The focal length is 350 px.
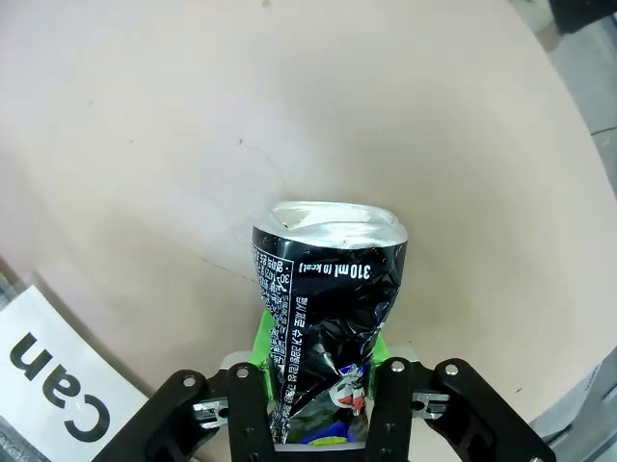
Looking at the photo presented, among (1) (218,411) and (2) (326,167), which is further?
(2) (326,167)

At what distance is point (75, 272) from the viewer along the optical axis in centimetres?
16.5

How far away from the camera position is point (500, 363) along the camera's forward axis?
18.1cm

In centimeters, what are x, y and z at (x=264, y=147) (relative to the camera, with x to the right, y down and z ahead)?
(-1.9, -3.9, 14.8)

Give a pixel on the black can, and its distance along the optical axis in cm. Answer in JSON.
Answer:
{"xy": [333, 289], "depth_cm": 10.5}

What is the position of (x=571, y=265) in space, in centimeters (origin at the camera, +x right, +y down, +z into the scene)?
(15.3, 1.6, 16.3)

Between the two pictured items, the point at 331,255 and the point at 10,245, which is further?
the point at 10,245

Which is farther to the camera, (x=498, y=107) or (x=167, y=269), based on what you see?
(x=167, y=269)

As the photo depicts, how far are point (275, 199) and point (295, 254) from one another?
0.057m

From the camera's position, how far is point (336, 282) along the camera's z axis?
105 mm

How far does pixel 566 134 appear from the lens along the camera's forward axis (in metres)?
0.142

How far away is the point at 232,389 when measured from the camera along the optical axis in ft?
0.311

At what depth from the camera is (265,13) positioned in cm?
13.1

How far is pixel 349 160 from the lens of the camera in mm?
149

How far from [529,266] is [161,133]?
19.9 cm

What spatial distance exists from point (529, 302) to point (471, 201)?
7.4 centimetres

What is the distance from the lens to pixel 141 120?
0.144 m

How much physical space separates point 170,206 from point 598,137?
232mm
